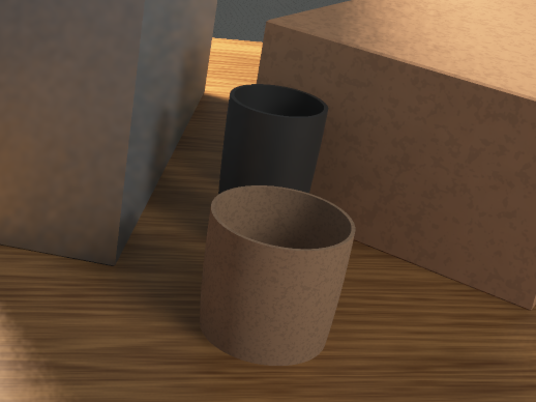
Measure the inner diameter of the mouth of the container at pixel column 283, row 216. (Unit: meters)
0.04
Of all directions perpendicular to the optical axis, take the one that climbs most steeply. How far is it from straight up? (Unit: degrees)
24
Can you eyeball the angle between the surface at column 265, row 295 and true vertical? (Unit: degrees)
2
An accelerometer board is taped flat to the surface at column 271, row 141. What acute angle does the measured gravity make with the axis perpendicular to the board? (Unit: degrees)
89
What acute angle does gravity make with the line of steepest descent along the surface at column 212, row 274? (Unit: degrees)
2
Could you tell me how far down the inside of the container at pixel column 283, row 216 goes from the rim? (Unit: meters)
0.03
